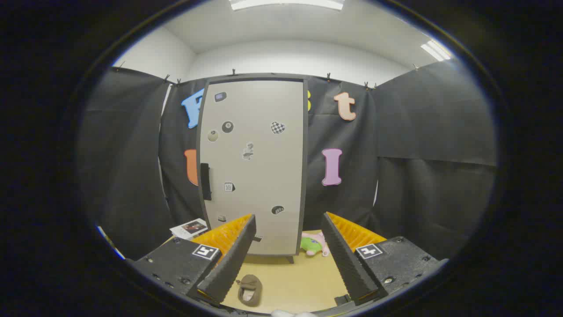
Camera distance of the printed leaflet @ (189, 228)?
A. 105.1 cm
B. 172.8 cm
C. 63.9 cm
C
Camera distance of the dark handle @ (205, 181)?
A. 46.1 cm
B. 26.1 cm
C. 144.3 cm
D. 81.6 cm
A
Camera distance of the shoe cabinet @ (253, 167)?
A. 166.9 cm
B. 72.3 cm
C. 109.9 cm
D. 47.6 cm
D
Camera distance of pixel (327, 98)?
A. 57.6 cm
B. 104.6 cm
B
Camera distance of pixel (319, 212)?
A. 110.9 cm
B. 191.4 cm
A
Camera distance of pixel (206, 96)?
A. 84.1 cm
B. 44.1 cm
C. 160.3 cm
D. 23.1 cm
B
